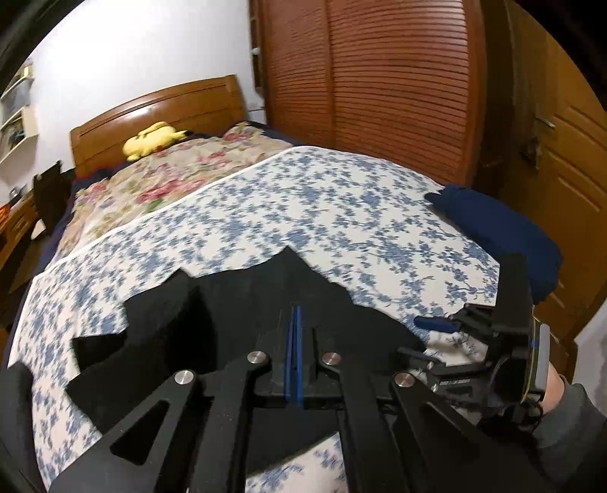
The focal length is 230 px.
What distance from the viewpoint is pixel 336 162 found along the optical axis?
726mm

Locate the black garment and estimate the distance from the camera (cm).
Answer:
[212,322], 33.8 cm

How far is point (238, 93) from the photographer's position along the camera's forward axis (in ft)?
5.008

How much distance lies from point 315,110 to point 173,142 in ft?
3.184

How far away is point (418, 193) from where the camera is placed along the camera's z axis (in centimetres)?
57.2

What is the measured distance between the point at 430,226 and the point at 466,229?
0.295 ft

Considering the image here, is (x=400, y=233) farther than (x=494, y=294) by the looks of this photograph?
Yes

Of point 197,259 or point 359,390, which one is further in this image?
point 197,259

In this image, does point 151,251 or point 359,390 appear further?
point 151,251

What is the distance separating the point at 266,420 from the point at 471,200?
0.599 meters

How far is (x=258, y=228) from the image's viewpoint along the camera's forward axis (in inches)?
21.38

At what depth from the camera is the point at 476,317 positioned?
0.216 m

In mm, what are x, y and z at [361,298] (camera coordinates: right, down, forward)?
(105, 70, 370)

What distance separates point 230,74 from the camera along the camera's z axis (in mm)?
1425

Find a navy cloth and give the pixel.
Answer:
(500, 231)

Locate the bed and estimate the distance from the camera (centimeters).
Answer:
(341, 212), 55.7 centimeters

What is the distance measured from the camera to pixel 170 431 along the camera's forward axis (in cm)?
4.5

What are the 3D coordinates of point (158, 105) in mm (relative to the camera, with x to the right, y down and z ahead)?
(-1019, -1103, 1227)

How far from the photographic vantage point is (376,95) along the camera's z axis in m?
0.764

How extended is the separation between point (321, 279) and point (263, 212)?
0.919 ft
